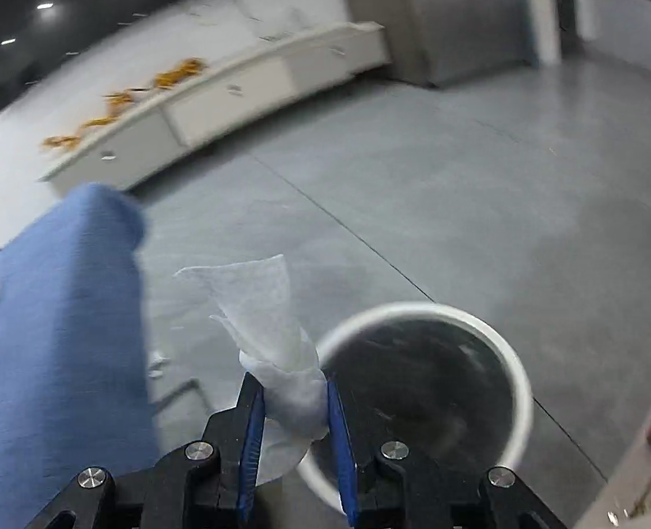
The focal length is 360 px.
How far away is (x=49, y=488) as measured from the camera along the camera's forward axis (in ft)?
0.381

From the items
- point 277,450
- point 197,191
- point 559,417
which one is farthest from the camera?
point 197,191

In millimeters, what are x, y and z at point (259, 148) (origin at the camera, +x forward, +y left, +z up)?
(1516, 288, 526)

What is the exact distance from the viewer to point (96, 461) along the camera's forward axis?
0.166 m

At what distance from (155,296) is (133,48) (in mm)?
1260

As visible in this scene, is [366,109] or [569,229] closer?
[569,229]

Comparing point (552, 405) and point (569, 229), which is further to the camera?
point (569, 229)

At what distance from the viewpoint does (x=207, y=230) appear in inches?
44.64

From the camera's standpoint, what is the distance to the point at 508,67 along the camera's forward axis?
1.740 metres

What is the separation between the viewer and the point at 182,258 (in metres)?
1.058

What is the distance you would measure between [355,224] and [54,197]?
156.9 centimetres

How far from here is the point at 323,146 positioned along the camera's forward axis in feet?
4.489

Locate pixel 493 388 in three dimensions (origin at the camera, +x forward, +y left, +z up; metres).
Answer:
(0.356, -0.195, -0.136)

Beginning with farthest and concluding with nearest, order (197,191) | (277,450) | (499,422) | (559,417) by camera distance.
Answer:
(197,191)
(559,417)
(499,422)
(277,450)

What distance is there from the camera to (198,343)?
2.589ft

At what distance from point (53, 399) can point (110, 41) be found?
5.775 feet

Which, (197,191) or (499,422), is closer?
(499,422)

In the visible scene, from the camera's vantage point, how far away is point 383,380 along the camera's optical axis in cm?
43.7

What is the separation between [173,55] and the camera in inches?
55.60

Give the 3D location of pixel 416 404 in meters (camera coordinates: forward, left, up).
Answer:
(0.459, -0.131, -0.193)

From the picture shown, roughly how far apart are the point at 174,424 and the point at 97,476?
0.700 m

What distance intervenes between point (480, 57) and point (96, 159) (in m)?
1.985

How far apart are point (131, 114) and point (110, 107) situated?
202mm
